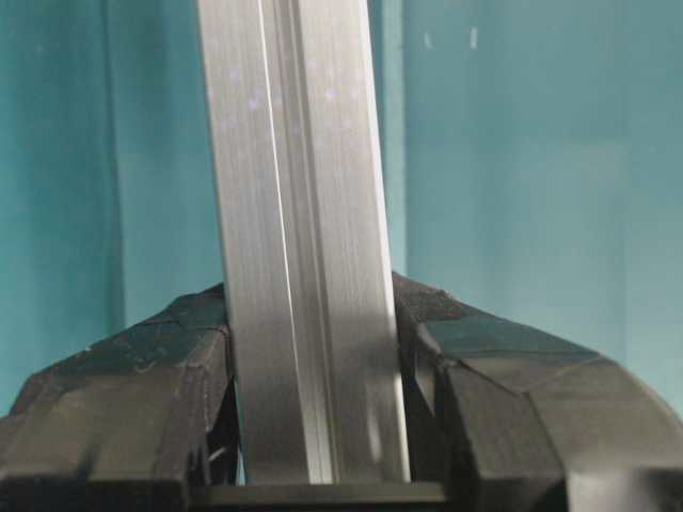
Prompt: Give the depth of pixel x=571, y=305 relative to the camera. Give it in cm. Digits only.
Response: 45.3

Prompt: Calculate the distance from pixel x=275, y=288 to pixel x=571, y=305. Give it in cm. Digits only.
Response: 37.7

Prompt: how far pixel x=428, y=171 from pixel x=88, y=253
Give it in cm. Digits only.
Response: 23.6

